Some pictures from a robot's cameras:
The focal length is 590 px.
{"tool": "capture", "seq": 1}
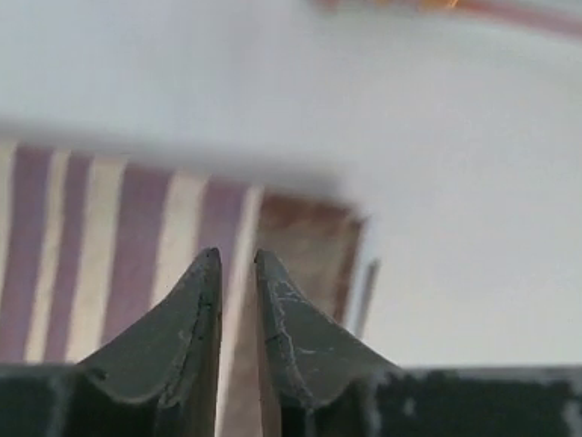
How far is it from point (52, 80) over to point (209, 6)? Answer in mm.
distance from point (52, 80) to point (209, 6) is roughly 58 millimetres
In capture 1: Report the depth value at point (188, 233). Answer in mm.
Looking through the camera, point (188, 233) is about 195 millimetres away.
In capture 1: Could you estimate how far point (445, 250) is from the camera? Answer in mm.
Point (445, 250) lies at roughly 203 millimetres from the camera.
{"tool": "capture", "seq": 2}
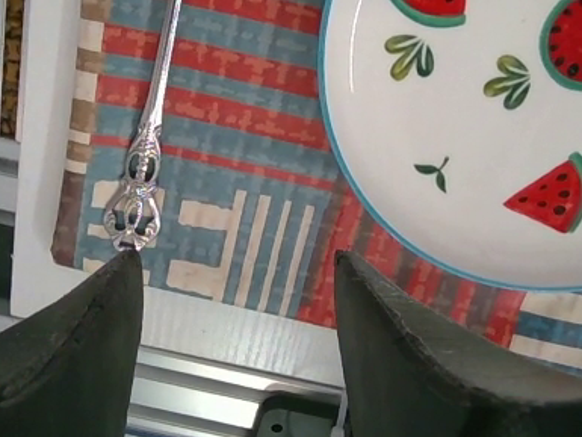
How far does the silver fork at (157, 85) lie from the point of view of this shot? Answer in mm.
The silver fork at (157, 85) has a depth from the camera of 236 millimetres.
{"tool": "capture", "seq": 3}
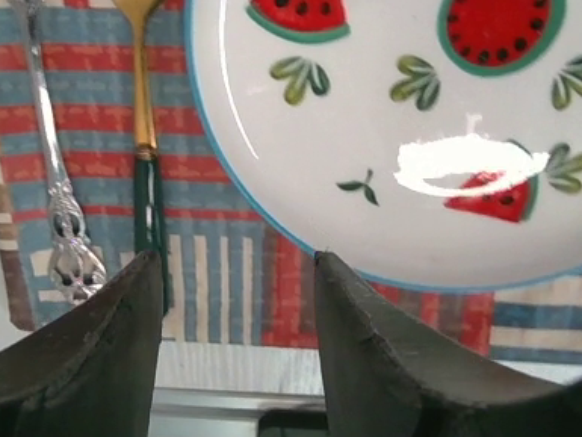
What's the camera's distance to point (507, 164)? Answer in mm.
Measured from the camera, point (507, 164) is 233 millimetres away.
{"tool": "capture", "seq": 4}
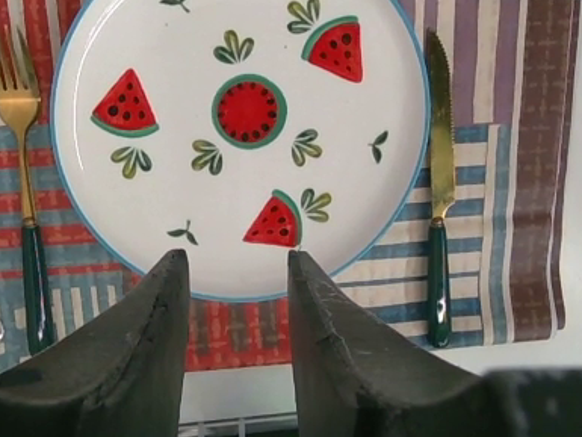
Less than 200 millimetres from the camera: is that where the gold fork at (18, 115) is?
No
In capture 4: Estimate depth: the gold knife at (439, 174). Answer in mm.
Looking through the camera, the gold knife at (439, 174) is about 363 millimetres away.
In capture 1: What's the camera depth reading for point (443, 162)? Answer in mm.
The estimated depth of point (443, 162) from the camera is 200 millimetres.
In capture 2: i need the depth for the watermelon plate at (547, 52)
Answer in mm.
In camera coordinates, the watermelon plate at (547, 52) has a depth of 235 millimetres.
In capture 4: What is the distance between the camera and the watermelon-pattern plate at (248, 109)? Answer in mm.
The photo places the watermelon-pattern plate at (248, 109) at a depth of 327 millimetres.
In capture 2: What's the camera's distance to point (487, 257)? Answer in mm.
The distance between the lens and point (487, 257) is 269 millimetres.
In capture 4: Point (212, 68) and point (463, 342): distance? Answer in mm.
Measured in 3D, the distance from point (212, 68) to point (463, 342) is 238 millimetres.
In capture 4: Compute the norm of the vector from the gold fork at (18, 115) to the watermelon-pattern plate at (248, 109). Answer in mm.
A string stretched from the gold fork at (18, 115) to the watermelon-pattern plate at (248, 109) would measure 125 millimetres.
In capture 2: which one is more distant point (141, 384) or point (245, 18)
Seen from the camera, of point (141, 384) and point (245, 18) the further one is point (141, 384).
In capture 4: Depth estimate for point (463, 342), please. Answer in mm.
The estimated depth of point (463, 342) from the camera is 396 millimetres.
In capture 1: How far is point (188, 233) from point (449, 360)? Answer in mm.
A straight line from point (188, 233) to point (449, 360) would be 99 millimetres long.
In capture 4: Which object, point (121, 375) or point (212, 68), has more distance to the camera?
Of point (121, 375) and point (212, 68), the more distant from the viewpoint is point (212, 68).
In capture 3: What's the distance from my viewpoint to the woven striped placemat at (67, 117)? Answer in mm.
Relative to the camera, the woven striped placemat at (67, 117) sits at a depth of 229 millimetres.
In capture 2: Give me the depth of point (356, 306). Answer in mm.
Point (356, 306) sits 122 millimetres from the camera.
